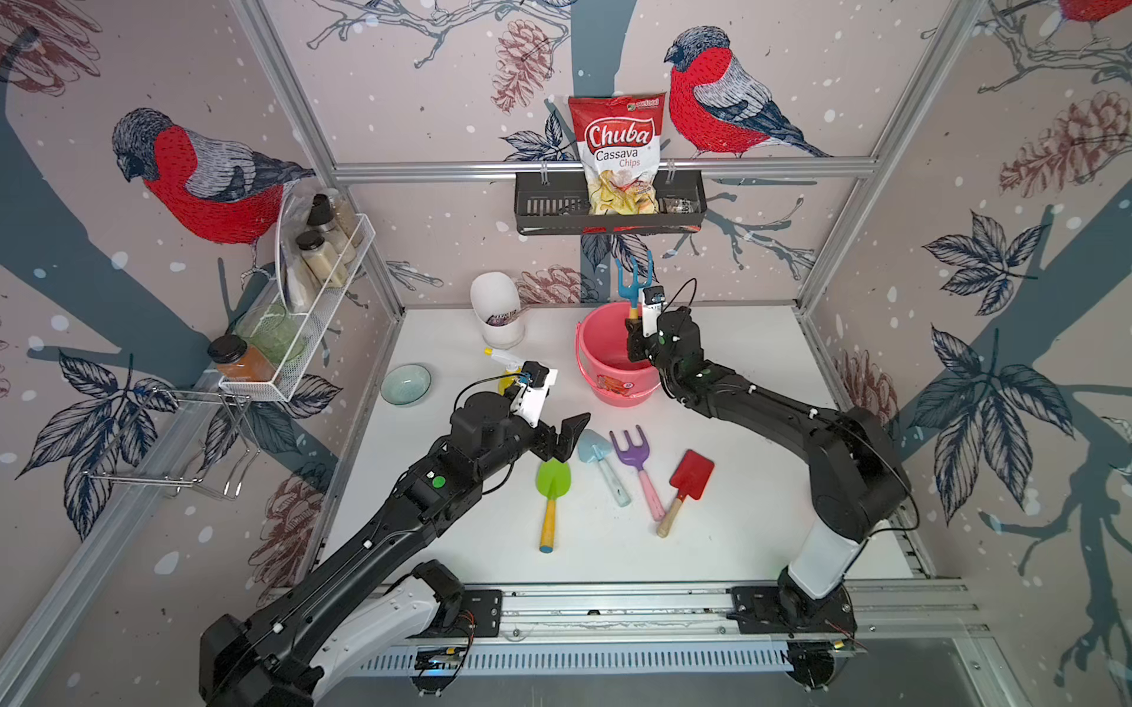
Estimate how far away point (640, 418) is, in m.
1.029
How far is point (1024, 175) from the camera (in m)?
0.655
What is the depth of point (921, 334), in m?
0.833
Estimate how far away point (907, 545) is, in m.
0.840
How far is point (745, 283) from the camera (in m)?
1.235
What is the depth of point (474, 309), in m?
1.050
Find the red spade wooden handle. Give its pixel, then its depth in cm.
(691, 471), 91.3 cm
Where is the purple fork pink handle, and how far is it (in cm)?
(637, 455), 93.3 cm
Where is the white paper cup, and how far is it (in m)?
(493, 293), 1.081 m
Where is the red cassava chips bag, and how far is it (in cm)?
(620, 152), 83.5 cm
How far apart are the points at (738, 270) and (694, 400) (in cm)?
68.1
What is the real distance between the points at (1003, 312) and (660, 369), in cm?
55.7
